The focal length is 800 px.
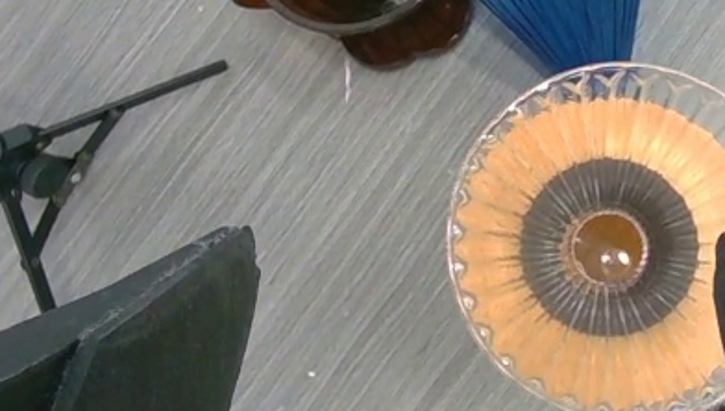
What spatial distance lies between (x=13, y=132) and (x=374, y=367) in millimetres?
218

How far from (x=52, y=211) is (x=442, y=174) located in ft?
0.715

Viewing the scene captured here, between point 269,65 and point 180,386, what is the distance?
362 mm

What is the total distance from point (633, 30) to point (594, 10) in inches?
0.95

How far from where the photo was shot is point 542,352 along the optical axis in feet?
0.860

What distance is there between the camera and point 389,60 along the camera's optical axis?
0.432 meters

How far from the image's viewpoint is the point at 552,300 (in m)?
0.263

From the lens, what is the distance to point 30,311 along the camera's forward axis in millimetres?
497

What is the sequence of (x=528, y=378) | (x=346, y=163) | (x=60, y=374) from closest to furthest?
(x=60, y=374) → (x=528, y=378) → (x=346, y=163)

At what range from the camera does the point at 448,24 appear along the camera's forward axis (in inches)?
16.48

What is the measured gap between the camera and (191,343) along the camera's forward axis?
12.6 cm

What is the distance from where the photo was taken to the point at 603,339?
255mm

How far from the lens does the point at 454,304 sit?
417mm

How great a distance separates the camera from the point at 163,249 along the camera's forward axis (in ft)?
1.559

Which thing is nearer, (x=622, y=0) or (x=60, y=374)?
(x=60, y=374)

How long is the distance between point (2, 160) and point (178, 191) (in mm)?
89

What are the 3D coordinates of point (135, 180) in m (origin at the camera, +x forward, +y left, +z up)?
(0.486, 0.127, 0.015)

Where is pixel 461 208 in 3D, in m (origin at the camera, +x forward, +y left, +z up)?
(0.272, -0.034, -0.001)

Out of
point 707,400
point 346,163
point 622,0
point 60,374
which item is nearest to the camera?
point 60,374

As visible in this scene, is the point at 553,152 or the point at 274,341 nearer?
the point at 553,152

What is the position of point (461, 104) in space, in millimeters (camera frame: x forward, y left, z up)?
(428, -54, 54)

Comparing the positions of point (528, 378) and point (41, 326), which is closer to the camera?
point (41, 326)

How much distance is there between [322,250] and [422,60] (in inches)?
4.61
